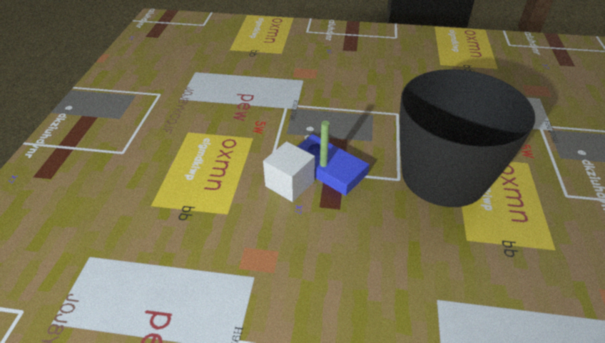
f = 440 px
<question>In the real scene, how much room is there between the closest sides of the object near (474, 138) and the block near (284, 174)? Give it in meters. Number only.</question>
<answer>0.093</answer>
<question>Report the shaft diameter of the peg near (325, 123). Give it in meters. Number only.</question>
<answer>0.008</answer>
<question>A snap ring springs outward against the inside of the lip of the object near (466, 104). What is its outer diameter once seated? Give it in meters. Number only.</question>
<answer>0.127</answer>
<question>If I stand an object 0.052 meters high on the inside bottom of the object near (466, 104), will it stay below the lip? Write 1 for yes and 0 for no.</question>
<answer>1</answer>
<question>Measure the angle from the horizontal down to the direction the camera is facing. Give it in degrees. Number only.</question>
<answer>45</answer>
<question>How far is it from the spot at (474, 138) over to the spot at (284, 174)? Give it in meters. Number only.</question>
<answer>0.232</answer>
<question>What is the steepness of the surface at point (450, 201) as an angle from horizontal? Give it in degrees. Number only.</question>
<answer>78</answer>
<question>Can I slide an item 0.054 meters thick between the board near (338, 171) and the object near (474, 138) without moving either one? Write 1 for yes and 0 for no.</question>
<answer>0</answer>
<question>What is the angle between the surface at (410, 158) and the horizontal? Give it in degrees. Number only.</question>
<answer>80</answer>
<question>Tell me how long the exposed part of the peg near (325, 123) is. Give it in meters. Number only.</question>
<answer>0.060</answer>
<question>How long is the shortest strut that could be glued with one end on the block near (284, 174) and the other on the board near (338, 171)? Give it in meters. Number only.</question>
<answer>0.006</answer>
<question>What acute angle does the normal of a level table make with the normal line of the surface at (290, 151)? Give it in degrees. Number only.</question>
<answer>0</answer>
